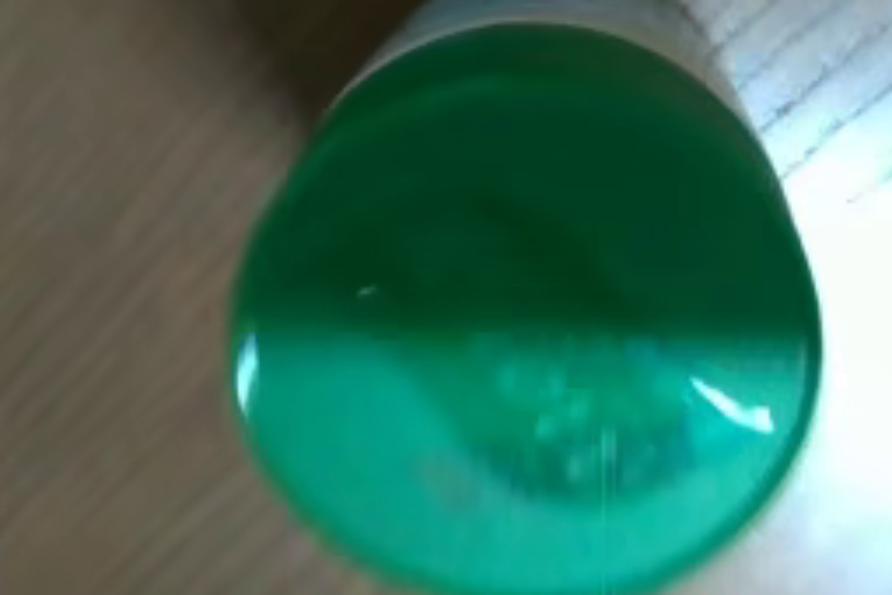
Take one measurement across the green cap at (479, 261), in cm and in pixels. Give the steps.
True span ≈ 6.4 cm
Endpoints: (301, 154), (799, 453)
Apparent span = √((799 − 301)² + (453 − 154)²) = 581 px
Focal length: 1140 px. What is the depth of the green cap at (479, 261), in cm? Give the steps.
Distance from the camera = focal length × true span / apparent span = 1140 × 6.4 / 581 = 12.6 cm
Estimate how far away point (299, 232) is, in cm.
12.3
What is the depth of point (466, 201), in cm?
12.0
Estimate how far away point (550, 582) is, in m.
0.130
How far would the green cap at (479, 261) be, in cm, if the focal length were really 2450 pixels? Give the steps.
Distance from the camera = focal length × true span / apparent span = 2450 × 6.4 / 581 = 27.0 cm
